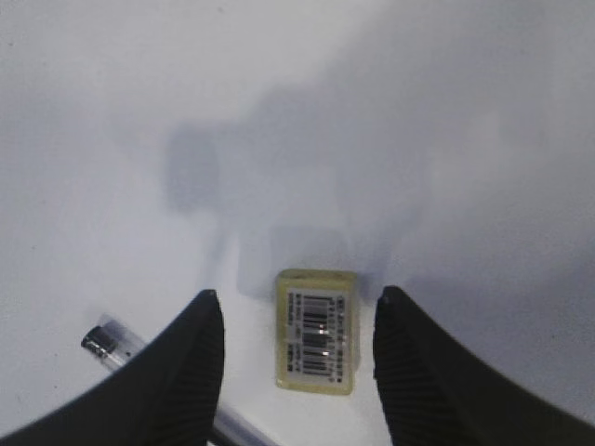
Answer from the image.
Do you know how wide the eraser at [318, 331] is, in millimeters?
Probably around 23mm.
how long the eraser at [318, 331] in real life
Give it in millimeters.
Looks like 33mm.
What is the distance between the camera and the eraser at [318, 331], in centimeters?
12.4cm, roughly.
